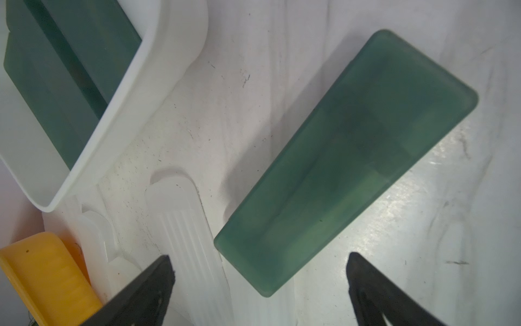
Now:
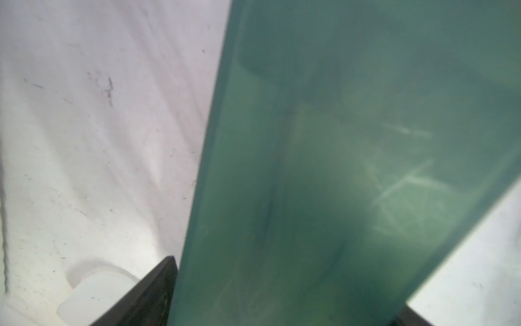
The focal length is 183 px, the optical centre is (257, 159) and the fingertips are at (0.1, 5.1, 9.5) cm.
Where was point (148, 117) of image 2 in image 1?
[258, 98]
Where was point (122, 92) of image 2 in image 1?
[252, 83]
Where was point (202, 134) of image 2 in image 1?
[281, 116]
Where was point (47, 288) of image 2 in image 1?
[134, 178]
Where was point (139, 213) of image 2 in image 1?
[224, 147]
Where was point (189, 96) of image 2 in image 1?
[282, 96]
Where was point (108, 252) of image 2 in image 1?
[190, 165]
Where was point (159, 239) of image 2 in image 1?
[226, 167]
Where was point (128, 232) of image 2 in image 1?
[210, 156]
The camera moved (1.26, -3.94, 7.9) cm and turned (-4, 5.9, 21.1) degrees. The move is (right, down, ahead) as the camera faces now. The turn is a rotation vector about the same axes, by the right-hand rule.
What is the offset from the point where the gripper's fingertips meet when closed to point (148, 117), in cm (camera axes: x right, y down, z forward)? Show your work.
Same point in image 1: (258, 98)
Lens distortion: small
Without the rotation = (258, 98) rotated by (4, -5.9, -21.1) degrees = (214, 90)
Shift in x = 214 − 148 = 66 px
Pixels from centre = 214 − 257 = -43 px
Depth = (focal length × move right − pixels from centre × move ahead) / shift = (183 × 1.26 − (-43) × 7.9) / 66 = (230.58 − (-339.7)) / 66 = 570.28 / 66 = 8.6 cm
Right of the camera ≈ -5.2 cm
Down from the camera ≈ -1.8 cm
Offset = (right, down, depth) − fingertips = (-5.2, -1.8, 8.6) − (0.1, 5.1, 9.5) = (-5.3, -6.9, -0.9) cm
Between the fingers? no
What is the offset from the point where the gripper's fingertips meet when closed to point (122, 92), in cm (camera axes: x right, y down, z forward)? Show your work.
Same point in image 1: (252, 83)
Lens distortion: small
Without the rotation = (252, 83) rotated by (4, -5.9, -21.1) degrees = (202, 77)
Shift in x = 202 − 122 = 80 px
Pixels from centre = 202 − 257 = -55 px
Depth = (focal length × move right − pixels from centre × move ahead) / shift = (183 × 1.26 − (-55) × 7.9) / 80 = (230.58 − (-434.5)) / 80 = 665.08 / 80 = 8.3 cm
Right of the camera = (x − centre x) × depth / focal length = (122 − 257) × 8.3 / 183 = -6.1 cm
Down from the camera = (y − centre y) × depth / focal length = (92 − 159) × 8.3 / 183 = -3.0 cm
Offset = (right, down, depth) − fingertips = (-6.1, -3.0, 8.3) − (0.1, 5.1, 9.5) = (-6.2, -8.1, -1.2) cm
Between the fingers? no
